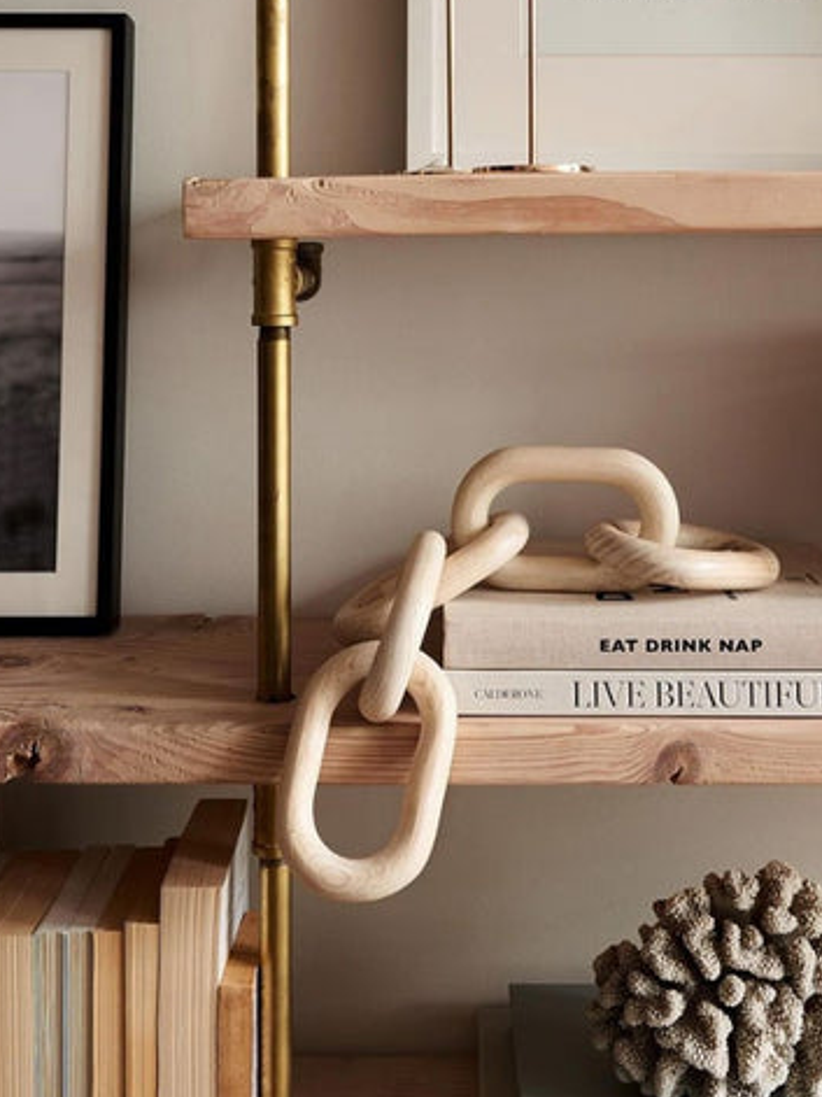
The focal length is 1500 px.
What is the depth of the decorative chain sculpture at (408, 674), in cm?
83.3
